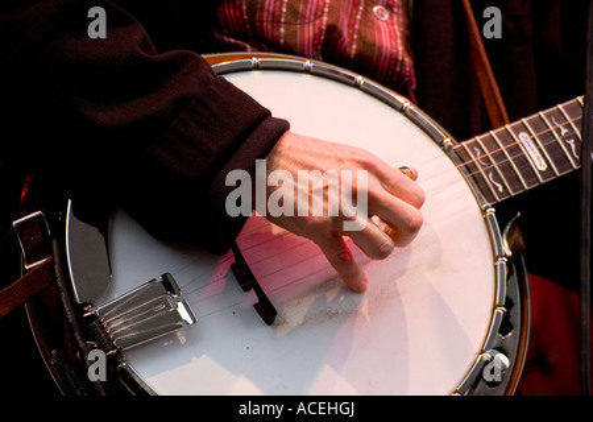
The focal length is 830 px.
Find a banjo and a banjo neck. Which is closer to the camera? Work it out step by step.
Banjo: pixel (297, 288), depth ≈ 54.2 cm
Banjo neck: pixel (525, 152), depth ≈ 61.5 cm
Compare the depths: 54.2 < 61.5
Answer: banjo
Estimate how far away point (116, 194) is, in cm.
52.6
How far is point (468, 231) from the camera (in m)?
0.57
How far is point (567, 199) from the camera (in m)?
0.76
